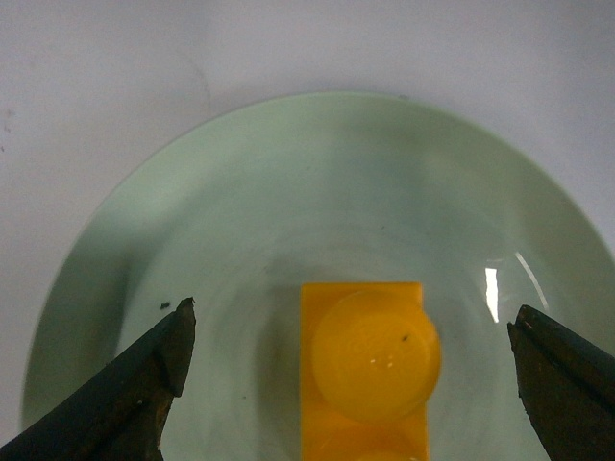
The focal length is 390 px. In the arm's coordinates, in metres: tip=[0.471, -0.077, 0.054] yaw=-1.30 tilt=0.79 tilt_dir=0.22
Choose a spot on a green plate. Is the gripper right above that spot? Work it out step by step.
Green plate: at (289, 163)
Going straight down, the gripper lands at: (349, 327)
Offset right in the image ≈ -0.016 m
Offset up in the image ≈ 0.056 m
Image right, in the arm's axes = (cos(yaw), sin(yaw)) = (cos(-1.30), sin(-1.30)) = (0.267, -0.964)
Image up, in the arm's axes = (-sin(yaw), cos(yaw)) = (0.964, 0.267)
Move = offset right × image right + offset up × image up = -0.016 × (0.267, -0.964) + 0.056 × (0.964, 0.267) = (0.050, 0.030) m
New position = tip + move = (0.471, -0.077) + (0.050, 0.030) = (0.521, -0.047) m
Length of the move = √(0.050² + 0.030²) = 0.058 m
Lined up (within 0.02 m)? 0.058 ≥ 0.02, so no
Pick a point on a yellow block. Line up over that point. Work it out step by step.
Yellow block: at (370, 365)
Going straight down, the gripper lands at: (349, 327)
Offset right in the image ≈ 0.002 m
Offset up in the image ≈ -0.008 m
Image right, in the arm's axes = (cos(yaw), sin(yaw)) = (cos(-1.30), sin(-1.30)) = (0.267, -0.964)
Image up, in the arm's axes = (-sin(yaw), cos(yaw)) = (0.964, 0.267)
Move = offset right × image right + offset up × image up = 0.002 × (0.267, -0.964) + (-0.008) × (0.964, 0.267) = (-0.007, -0.004) m
New position = tip + move = (0.471, -0.077) + (-0.007, -0.004) = (0.464, -0.081) m
Length of the move = √((-0.007)² + (-0.004)²) = 0.008 m
Lined up to begin with (within 0.02 m)? 0.008 < 0.02, so yes
